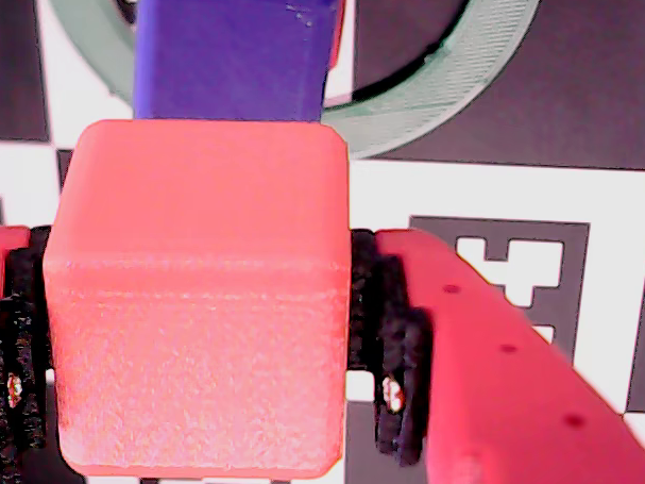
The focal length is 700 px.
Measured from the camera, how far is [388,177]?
0.416ft

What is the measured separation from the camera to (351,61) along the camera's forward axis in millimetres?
117

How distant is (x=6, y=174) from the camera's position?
0.133m

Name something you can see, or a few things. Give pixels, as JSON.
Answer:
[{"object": "green circle", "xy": [479, 63]}, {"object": "blue cube", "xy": [236, 52]}, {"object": "orange cube", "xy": [198, 297]}]

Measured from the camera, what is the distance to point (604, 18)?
11.1 cm
